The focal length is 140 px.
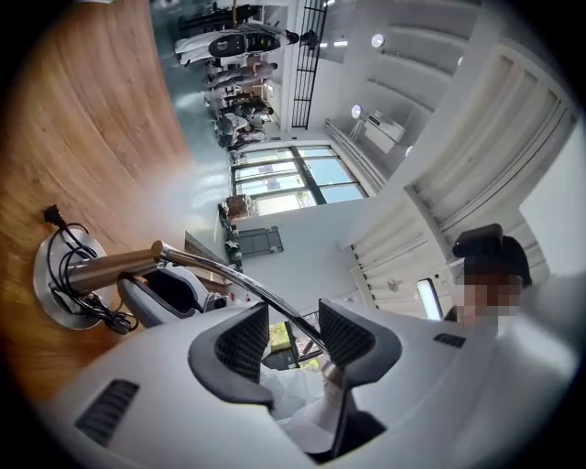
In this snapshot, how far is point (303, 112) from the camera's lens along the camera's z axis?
4791 mm

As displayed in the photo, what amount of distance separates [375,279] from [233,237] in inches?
120.32

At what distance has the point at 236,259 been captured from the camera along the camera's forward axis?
2668 mm

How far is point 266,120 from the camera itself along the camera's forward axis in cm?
550.3

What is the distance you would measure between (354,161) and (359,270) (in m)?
4.220

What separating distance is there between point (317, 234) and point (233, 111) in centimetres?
381.9

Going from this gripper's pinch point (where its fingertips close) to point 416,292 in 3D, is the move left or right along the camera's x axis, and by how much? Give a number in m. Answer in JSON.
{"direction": "right", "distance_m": 1.809}

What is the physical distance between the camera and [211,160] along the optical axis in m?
2.518

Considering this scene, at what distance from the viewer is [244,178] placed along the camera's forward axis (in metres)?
4.332

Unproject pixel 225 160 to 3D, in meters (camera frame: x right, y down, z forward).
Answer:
(-2.066, -2.280, 3.770)

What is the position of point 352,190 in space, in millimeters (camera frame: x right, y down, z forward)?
(2159, -1538, 4587)

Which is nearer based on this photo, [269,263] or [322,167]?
[269,263]

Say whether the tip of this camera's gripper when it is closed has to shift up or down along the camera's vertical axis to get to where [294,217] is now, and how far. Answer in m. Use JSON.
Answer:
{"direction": "up", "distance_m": 0.462}

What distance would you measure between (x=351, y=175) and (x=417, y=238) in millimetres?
4215

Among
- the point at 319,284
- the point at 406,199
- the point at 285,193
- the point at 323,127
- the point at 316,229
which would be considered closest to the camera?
the point at 406,199

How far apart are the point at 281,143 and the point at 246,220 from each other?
383.4 centimetres

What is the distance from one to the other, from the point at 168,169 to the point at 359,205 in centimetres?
419.3

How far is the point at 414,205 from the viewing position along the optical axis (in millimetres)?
1249

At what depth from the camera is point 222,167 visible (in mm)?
3279

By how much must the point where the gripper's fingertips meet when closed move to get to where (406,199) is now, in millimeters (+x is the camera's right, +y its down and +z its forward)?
(1333, -465, 1231)

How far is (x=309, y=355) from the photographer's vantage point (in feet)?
6.722

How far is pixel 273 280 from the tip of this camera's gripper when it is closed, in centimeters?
274.8

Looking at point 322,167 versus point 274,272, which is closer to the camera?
point 274,272

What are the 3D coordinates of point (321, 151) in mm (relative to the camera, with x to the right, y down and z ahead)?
(1280, -3584, 5426)

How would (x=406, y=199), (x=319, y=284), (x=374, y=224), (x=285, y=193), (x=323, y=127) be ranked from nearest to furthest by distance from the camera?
(x=406, y=199), (x=374, y=224), (x=319, y=284), (x=285, y=193), (x=323, y=127)

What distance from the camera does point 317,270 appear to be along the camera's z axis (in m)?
2.868

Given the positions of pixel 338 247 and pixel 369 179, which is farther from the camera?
pixel 369 179
